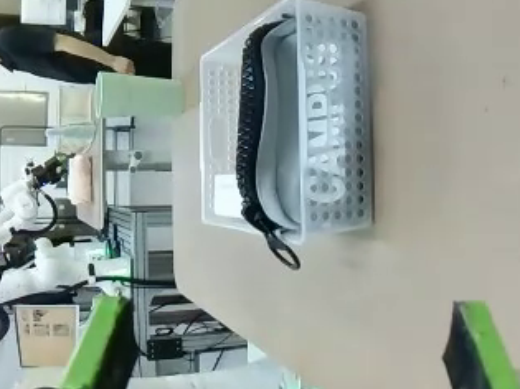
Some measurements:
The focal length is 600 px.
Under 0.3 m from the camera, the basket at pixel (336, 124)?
no
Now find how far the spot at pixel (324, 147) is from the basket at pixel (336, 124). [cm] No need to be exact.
about 2 cm
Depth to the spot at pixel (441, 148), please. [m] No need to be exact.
about 0.43 m
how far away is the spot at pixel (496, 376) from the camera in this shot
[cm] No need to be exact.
about 11 cm
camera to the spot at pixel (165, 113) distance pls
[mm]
about 1104 mm
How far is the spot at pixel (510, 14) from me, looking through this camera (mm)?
about 351 mm
